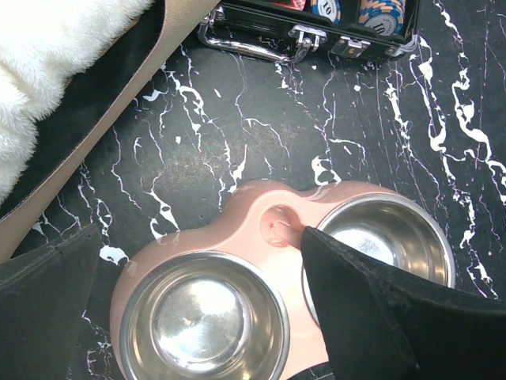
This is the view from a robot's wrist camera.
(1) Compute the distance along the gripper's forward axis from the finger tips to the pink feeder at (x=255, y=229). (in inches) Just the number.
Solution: 2.8
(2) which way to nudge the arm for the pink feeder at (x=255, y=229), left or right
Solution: right
